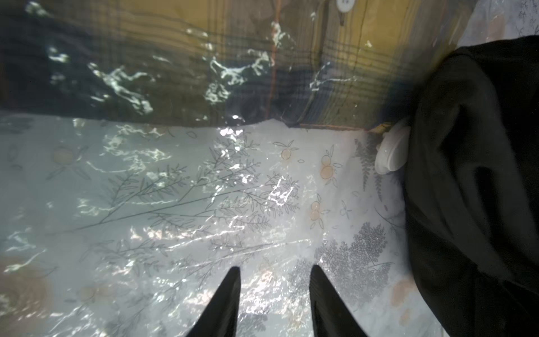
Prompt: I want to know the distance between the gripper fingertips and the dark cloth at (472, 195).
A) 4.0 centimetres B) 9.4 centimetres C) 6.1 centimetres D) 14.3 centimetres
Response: D)

